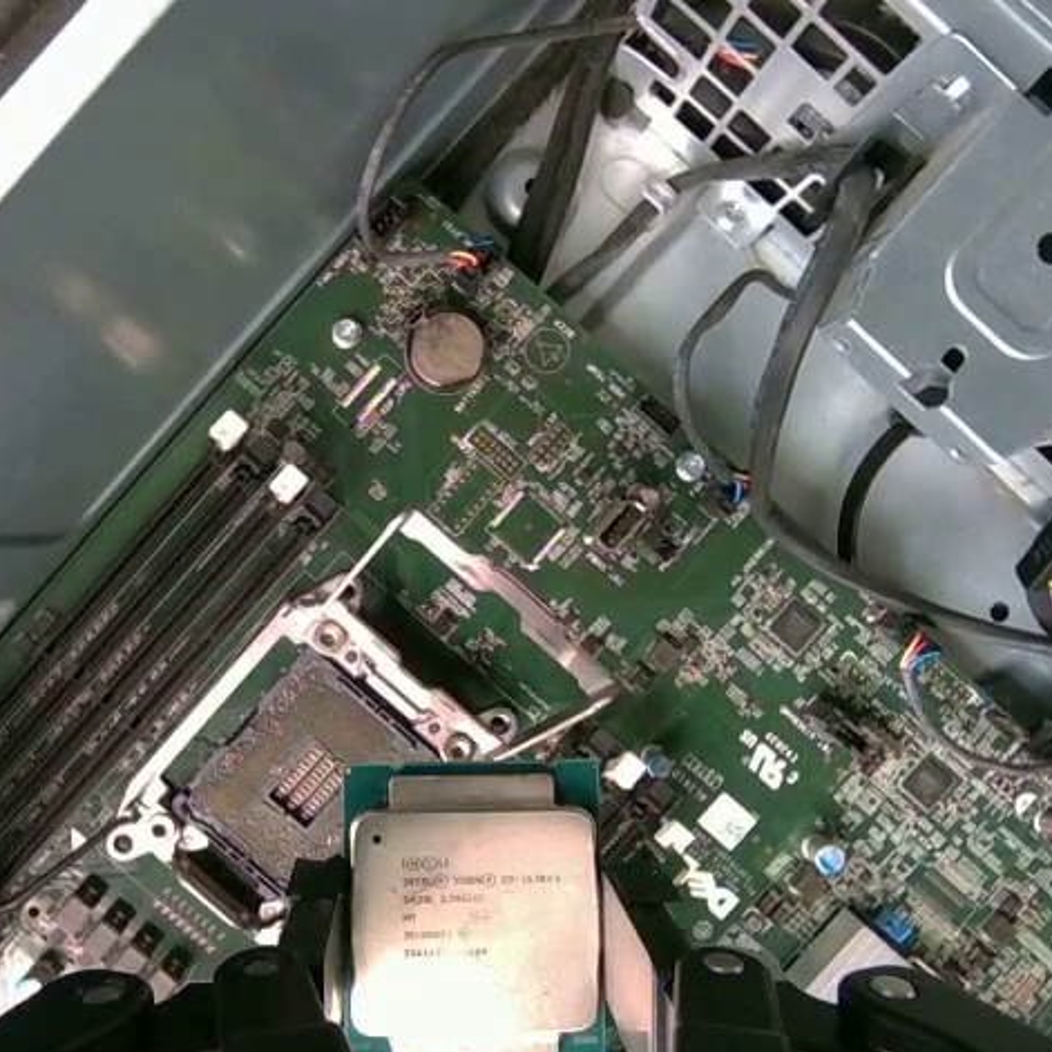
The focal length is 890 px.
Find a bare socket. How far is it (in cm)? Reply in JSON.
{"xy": [293, 771], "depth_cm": 24.2}
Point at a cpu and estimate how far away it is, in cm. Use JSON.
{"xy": [472, 934], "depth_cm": 14.5}
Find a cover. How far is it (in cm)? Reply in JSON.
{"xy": [479, 610], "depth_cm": 24.3}
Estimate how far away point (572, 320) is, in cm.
24.1
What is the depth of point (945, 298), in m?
0.16
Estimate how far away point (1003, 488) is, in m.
0.26
